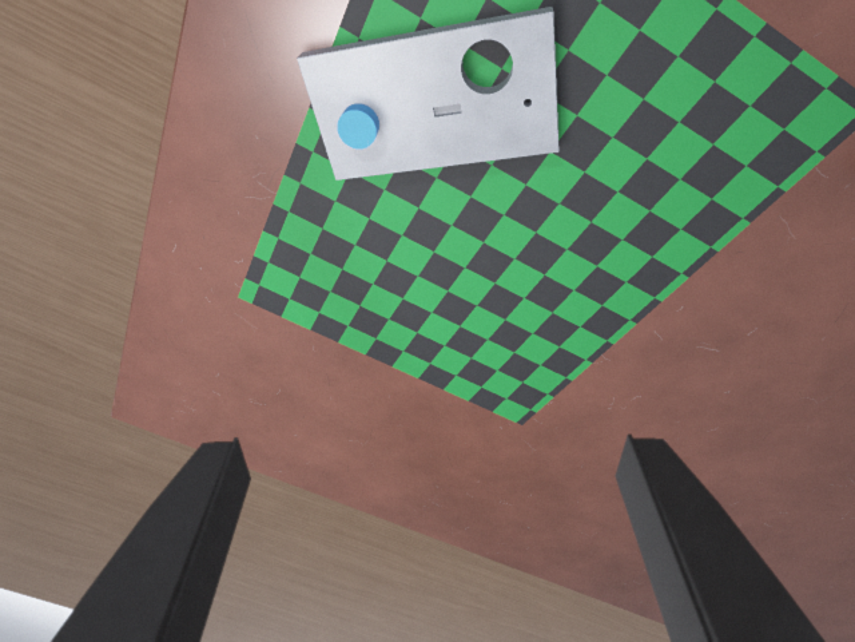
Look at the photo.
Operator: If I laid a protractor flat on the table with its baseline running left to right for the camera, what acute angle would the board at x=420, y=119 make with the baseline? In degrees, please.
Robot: 11
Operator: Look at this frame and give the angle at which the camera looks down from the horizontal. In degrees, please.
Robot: 48
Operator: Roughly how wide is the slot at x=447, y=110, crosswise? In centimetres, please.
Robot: 0.6
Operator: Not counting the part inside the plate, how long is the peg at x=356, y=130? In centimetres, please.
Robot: 1.1
